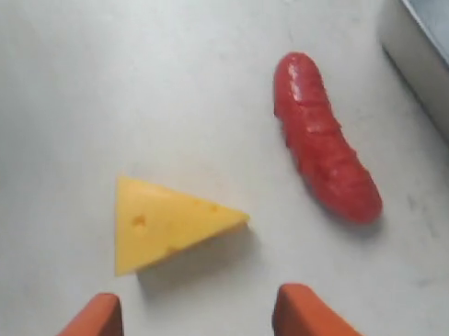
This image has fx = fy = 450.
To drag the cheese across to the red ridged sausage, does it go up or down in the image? up
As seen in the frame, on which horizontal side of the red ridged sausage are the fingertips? left
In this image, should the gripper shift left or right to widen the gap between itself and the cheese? right
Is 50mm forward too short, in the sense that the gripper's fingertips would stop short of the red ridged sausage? Yes.
